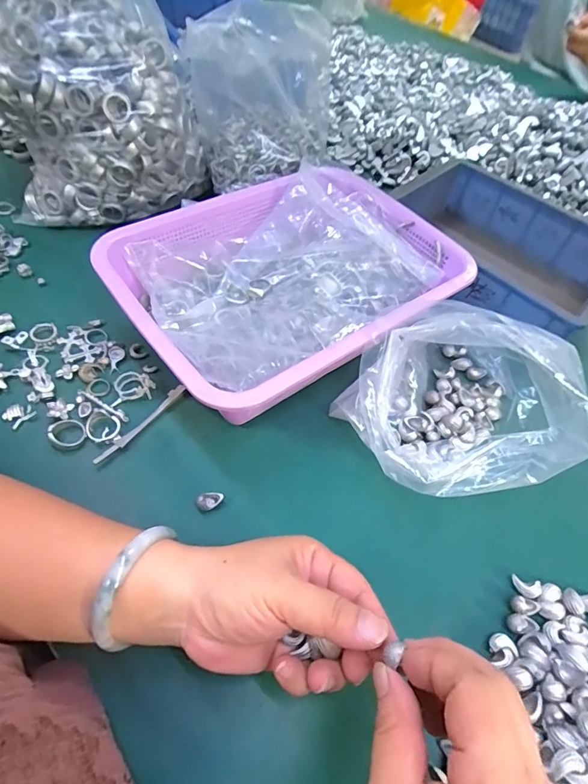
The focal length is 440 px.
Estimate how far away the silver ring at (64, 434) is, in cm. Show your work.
Opposite edges: (47, 434), (86, 434)
Actual size ≈ 3.2 cm
Apparent size = 86 − 47 = 39 px
Depth = focal length × actual size / apparent size = 440 × 3.2 / 39 = 36.1 cm
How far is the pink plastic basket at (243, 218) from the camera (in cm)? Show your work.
Opposite edges: (148, 344), (394, 198)
Actual size ≈ 27.4 cm
Apparent size = √((394 − 148)² + (344 − 198)²) = 286 px
Depth = focal length × actual size / apparent size = 440 × 27.4 / 286 = 42.2 cm
